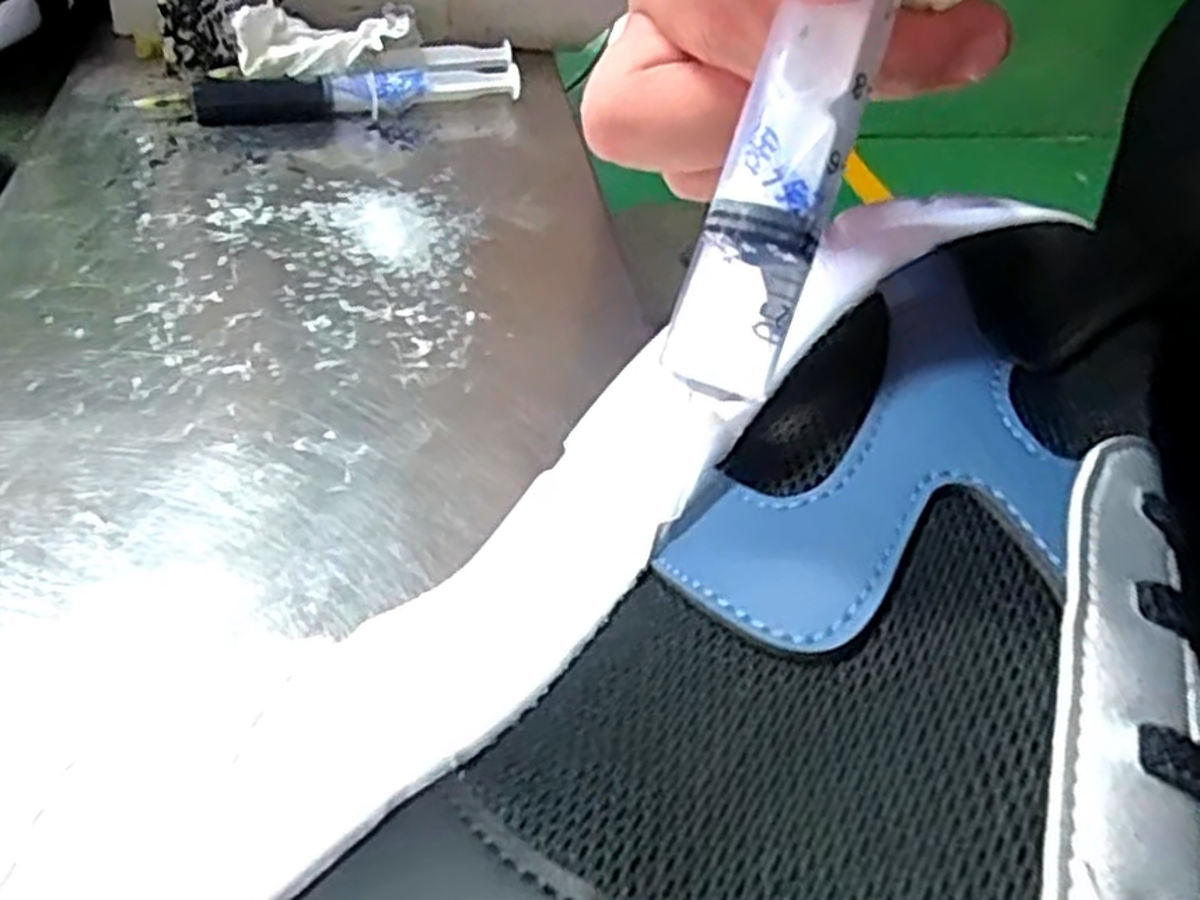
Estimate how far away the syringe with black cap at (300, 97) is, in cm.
43.0
